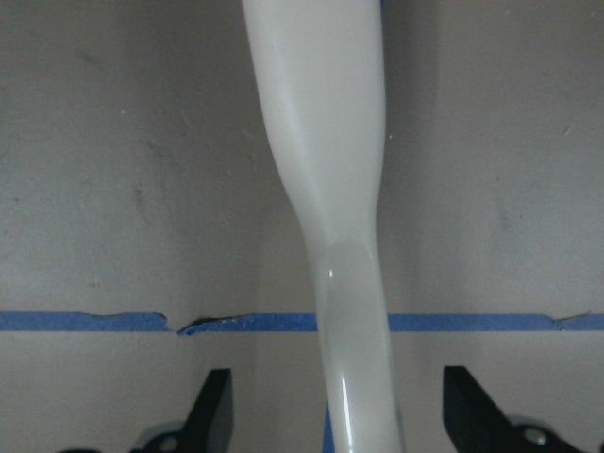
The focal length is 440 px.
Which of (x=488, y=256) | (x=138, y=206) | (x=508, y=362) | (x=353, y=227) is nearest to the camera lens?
(x=353, y=227)

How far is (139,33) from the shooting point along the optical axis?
16.5 centimetres

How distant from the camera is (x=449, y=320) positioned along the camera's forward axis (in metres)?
0.217

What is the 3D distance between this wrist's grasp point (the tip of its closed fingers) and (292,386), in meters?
0.068

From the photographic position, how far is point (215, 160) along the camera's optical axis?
18.3cm

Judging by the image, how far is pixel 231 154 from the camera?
183 mm

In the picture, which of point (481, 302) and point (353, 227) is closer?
point (353, 227)

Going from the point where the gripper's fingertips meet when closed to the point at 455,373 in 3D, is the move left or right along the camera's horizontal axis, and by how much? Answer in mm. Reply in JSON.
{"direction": "right", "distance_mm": 37}

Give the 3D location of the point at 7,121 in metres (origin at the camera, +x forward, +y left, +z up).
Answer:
(0.171, 0.116, 0.042)

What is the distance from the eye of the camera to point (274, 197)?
190mm

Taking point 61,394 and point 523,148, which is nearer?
point 523,148

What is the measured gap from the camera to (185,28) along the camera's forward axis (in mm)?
166

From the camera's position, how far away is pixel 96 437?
0.223m

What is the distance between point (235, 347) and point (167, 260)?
5.4cm

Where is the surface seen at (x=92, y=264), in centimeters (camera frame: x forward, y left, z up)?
(19.3, 9.3, -1.6)

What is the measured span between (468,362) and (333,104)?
0.162 meters

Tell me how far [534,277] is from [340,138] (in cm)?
13.9

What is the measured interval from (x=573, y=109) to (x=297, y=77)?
13.3cm

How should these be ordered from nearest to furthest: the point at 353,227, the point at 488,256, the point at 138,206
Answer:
the point at 353,227 < the point at 138,206 < the point at 488,256

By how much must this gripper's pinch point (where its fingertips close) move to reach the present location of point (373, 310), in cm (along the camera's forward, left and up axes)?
(-1.8, -1.0, 3.1)

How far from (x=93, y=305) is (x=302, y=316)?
0.096 metres

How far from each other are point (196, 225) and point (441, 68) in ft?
0.398

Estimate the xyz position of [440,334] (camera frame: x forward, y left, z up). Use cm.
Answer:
(21.9, -6.8, -5.3)

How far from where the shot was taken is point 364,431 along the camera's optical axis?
14.2 centimetres

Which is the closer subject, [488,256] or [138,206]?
[138,206]

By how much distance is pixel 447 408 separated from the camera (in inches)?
5.83

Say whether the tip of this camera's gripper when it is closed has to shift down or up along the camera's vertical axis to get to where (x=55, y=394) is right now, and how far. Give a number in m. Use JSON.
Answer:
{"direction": "down", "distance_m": 0.023}
